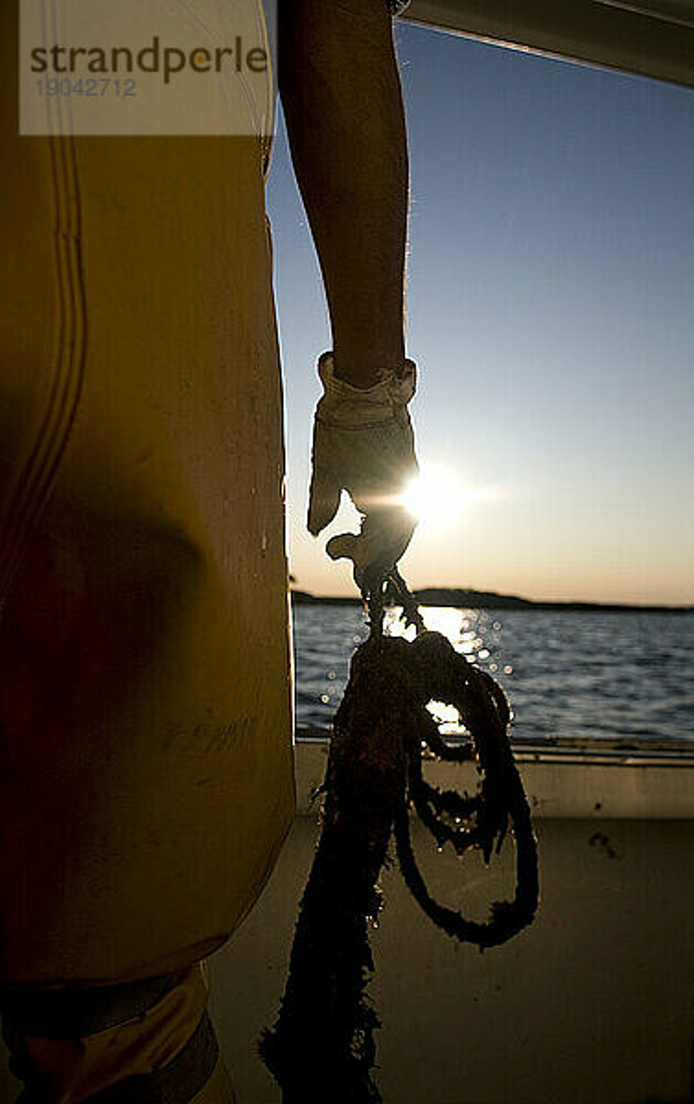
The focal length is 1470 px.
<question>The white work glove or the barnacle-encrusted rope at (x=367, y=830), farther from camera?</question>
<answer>the white work glove</answer>
